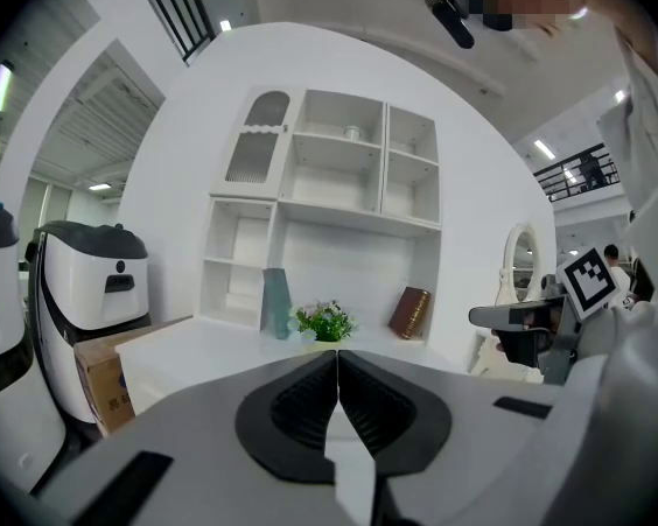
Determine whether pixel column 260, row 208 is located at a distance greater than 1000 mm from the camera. no
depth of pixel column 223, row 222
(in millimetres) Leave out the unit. 725
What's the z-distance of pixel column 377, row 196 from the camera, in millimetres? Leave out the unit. 675
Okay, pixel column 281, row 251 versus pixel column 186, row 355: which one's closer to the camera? pixel column 186, row 355
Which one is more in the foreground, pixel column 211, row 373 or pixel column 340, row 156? pixel column 211, row 373
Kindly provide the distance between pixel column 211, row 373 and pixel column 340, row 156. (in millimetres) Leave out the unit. 942
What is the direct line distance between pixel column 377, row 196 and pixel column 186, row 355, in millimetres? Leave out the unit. 829
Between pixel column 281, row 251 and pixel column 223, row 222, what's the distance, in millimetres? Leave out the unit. 301
